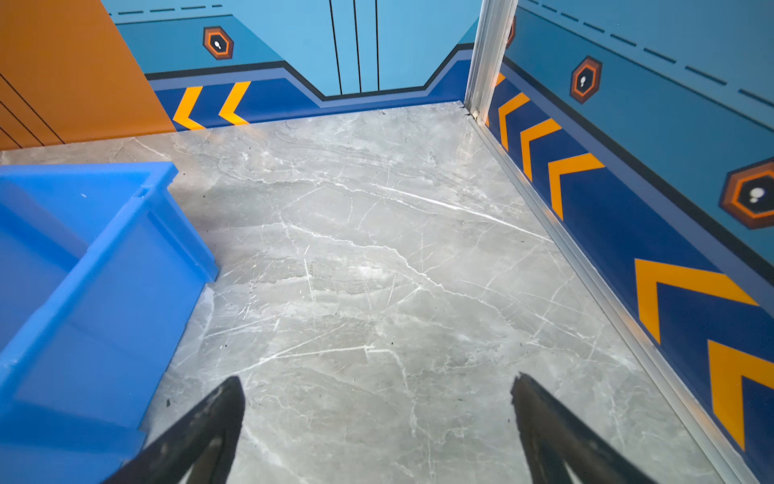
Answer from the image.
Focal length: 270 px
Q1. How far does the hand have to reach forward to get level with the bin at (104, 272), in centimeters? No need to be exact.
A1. The bin is 8 centimeters ahead.

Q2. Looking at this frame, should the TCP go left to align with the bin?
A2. yes

